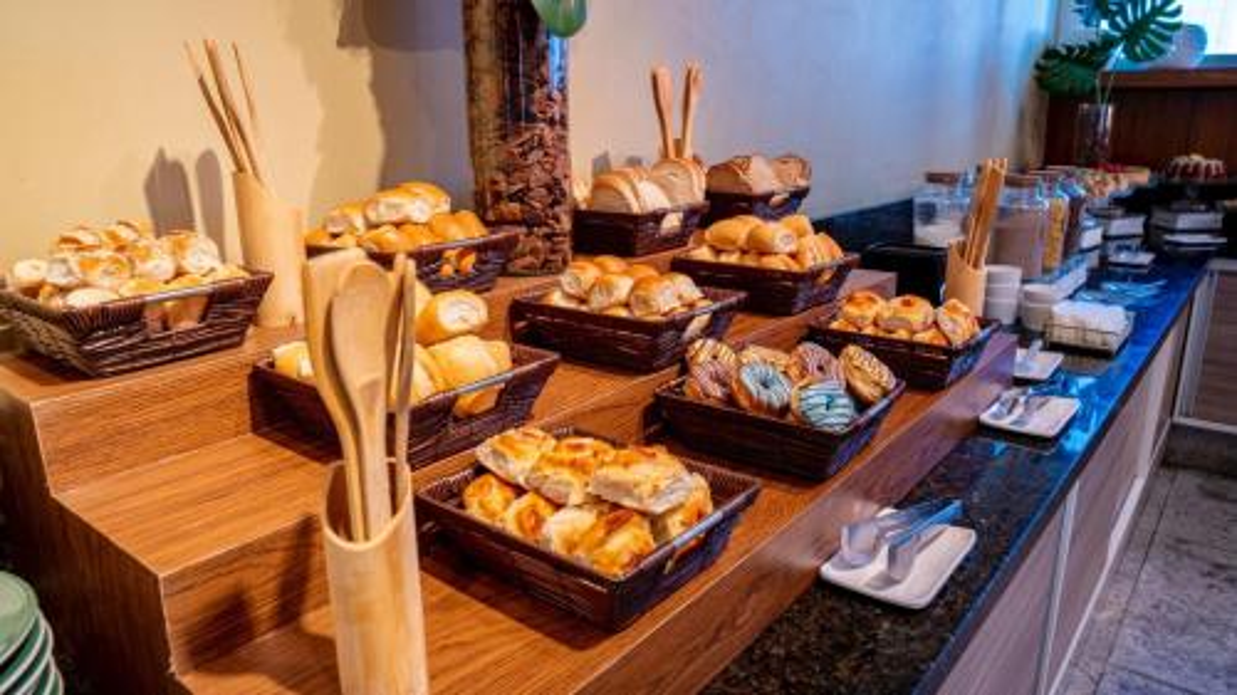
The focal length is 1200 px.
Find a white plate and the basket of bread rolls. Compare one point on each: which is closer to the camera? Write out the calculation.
White plate: at (919, 577), depth ≈ 132.6 cm
Basket of bread rolls: at (587, 518), depth ≈ 112.5 cm
Depths: 112.5 < 132.6
Answer: basket of bread rolls
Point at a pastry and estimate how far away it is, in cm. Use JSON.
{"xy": [642, 478], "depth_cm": 112.8}
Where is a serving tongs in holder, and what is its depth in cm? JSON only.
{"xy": [896, 535], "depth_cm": 134.9}
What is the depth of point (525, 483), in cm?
118.4
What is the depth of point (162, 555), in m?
1.048
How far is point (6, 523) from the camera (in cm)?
127.2
